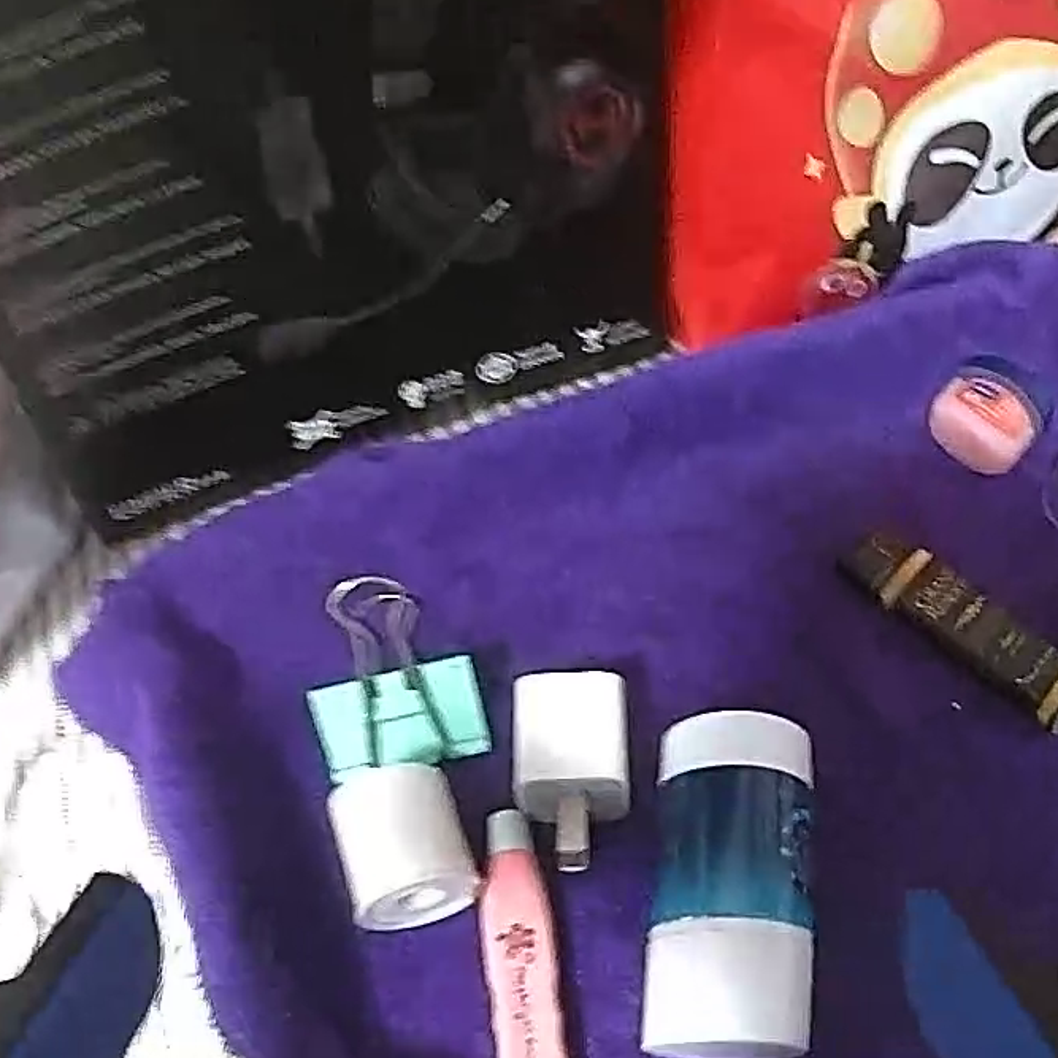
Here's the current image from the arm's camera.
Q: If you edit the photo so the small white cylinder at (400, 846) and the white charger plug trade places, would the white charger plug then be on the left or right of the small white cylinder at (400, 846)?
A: Left
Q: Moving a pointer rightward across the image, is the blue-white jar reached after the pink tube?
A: Yes
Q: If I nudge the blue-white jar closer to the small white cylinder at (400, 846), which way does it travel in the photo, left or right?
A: Left
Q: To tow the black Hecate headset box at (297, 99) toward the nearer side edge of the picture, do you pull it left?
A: Yes
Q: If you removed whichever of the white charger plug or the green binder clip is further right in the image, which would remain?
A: The green binder clip
